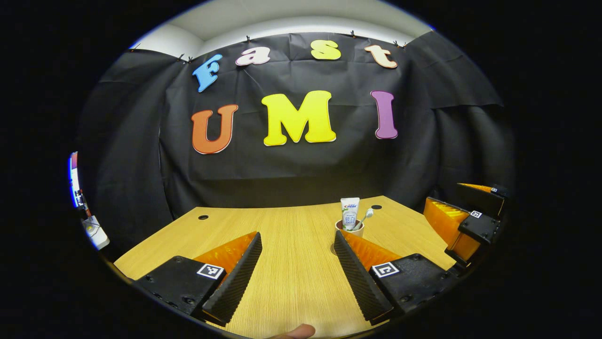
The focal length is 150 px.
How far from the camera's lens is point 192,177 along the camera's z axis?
0.539m

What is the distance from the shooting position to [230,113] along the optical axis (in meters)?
0.521

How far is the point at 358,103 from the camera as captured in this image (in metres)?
0.555

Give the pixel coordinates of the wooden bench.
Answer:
(291,273)

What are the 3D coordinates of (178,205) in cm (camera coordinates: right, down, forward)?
(-59.6, 17.9, 55.1)

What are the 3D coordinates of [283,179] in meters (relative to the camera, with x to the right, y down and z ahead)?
(-0.061, 0.023, 0.592)

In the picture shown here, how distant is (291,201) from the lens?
2.012ft

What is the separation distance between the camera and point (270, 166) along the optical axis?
0.576 meters

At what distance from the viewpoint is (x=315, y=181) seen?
609mm

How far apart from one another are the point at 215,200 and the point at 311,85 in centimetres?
69.2

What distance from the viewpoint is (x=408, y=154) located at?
60.9 centimetres

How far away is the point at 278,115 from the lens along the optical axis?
0.542m

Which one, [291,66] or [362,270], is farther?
[291,66]

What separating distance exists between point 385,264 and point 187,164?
2.380ft

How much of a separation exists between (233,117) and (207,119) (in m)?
0.124

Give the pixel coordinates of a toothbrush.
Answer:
(368, 215)

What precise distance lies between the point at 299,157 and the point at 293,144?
6.2 cm

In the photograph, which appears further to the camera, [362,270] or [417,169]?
[417,169]
